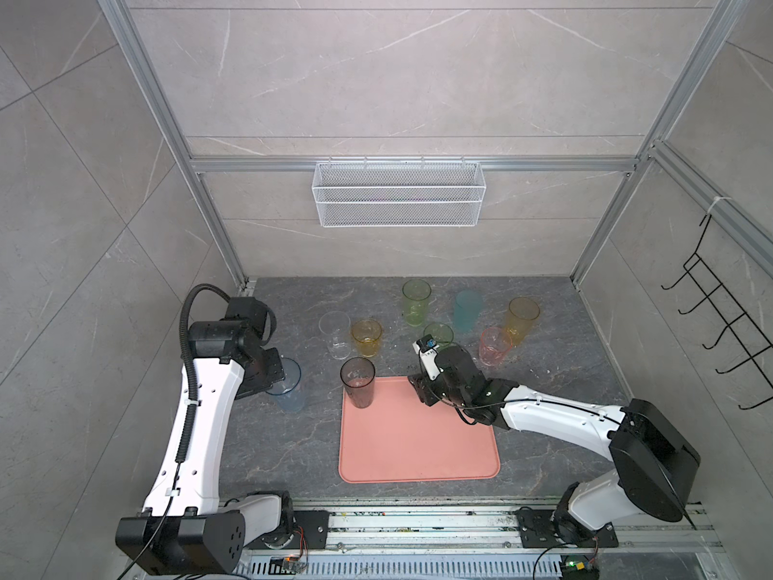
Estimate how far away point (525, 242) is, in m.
1.160
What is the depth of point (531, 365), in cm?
101.7
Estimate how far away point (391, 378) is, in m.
0.985
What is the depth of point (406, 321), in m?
1.103
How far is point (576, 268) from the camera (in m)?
1.246
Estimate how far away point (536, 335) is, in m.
1.086
